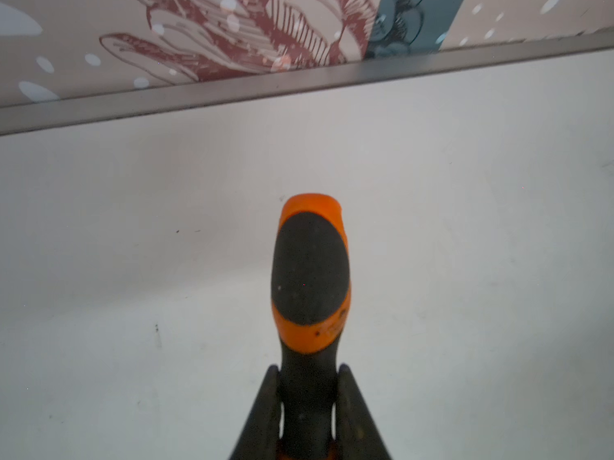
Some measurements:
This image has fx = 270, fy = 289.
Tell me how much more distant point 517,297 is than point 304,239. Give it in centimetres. 13.2 cm
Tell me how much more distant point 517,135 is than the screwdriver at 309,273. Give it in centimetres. 17.0 cm
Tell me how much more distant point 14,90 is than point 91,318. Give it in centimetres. 3.4 cm
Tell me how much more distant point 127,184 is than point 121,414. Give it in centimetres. 2.9 cm
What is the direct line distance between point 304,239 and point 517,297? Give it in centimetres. 21.5 cm
